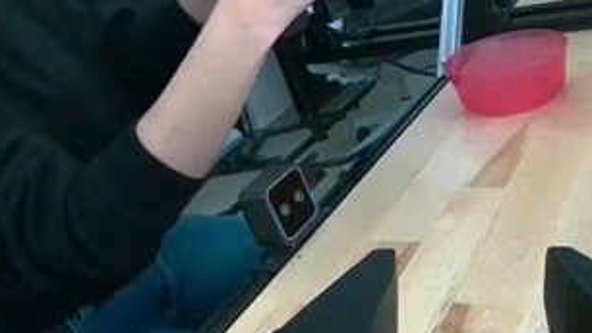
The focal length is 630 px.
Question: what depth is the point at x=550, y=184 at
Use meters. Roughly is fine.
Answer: 0.43

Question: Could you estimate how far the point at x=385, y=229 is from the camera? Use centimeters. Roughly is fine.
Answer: 45

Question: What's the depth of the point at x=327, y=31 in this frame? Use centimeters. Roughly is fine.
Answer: 93

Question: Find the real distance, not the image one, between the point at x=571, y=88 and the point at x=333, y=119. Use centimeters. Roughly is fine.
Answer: 293

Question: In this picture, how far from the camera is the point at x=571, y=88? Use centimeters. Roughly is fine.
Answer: 56

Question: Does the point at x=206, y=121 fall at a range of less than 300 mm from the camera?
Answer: No

